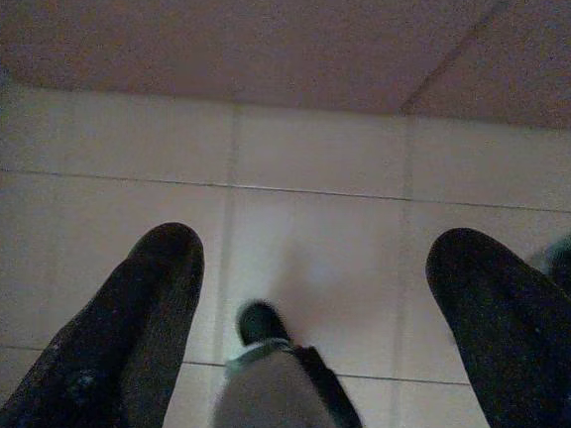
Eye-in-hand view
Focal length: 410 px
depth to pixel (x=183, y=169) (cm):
63.5
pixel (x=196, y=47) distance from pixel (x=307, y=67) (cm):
13.8
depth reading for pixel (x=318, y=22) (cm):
41.0
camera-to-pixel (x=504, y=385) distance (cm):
7.0
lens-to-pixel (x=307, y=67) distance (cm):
50.8
